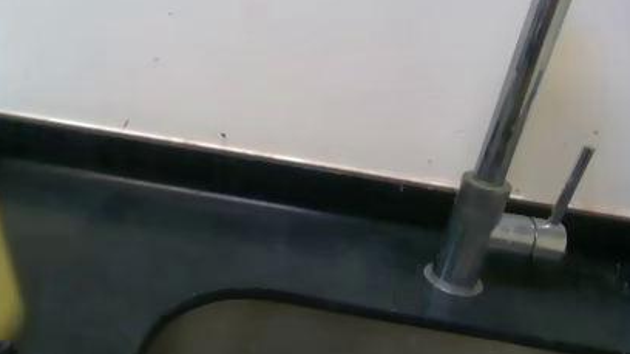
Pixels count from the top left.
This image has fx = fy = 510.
estimated 3D distance, pixel (264,99) to pixel (153,36) (centimeters):
12
estimated depth of pixel (230,36) (centimeters):
47
camera depth of pixel (576,169) (centimeters):
41
